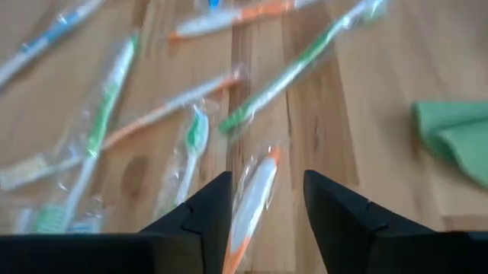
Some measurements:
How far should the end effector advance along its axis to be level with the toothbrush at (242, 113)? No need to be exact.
8 centimeters more.

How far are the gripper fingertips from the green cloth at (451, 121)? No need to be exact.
Around 13 centimeters, I'd say.

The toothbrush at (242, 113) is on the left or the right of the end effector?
Left.

